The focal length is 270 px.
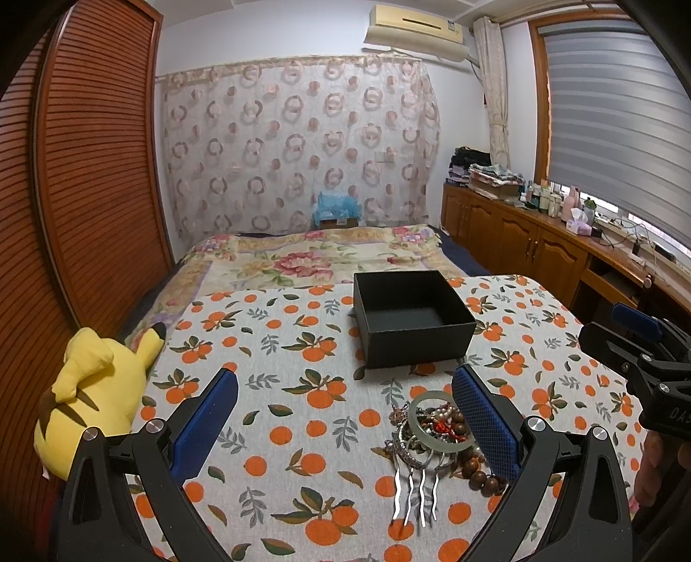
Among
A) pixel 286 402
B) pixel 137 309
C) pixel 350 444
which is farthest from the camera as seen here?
pixel 137 309

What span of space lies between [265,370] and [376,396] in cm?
12.9

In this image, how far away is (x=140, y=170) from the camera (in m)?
0.811

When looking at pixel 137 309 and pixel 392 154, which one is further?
pixel 392 154

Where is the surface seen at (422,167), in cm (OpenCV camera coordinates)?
(65.7, -107.9, 200.7)

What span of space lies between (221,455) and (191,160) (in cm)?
222.8

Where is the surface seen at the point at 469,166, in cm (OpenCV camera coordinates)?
(101.0, -103.5, 180.9)

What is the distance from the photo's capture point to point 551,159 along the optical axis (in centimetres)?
134.5

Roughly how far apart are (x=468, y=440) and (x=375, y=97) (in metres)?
2.273

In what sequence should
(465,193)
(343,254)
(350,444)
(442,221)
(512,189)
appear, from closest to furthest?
(350,444) → (343,254) → (512,189) → (465,193) → (442,221)

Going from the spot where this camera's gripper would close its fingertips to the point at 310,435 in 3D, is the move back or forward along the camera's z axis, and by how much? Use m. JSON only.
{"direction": "forward", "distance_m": 0.092}

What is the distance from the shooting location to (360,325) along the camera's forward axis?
0.327m

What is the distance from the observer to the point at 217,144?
5.472ft

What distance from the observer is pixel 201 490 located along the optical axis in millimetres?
159

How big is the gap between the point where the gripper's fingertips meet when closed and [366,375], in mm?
167

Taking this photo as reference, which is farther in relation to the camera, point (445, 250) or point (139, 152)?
point (445, 250)

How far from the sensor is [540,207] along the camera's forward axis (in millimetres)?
1426

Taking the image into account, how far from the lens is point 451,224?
7.104 feet

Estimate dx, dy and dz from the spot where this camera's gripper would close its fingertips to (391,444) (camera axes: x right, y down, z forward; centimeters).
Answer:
(4.3, 10.2, 8.1)

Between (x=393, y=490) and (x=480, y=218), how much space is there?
6.488 ft

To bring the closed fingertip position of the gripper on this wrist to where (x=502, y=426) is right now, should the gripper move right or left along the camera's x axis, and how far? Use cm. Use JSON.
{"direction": "right", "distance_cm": 5.0}

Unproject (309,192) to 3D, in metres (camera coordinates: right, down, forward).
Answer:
(-0.287, -0.825, 2.037)

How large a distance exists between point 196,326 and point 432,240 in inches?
53.08

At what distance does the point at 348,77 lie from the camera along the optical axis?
1581 mm

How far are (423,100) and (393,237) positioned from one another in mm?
1376

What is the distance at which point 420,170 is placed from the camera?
2020mm
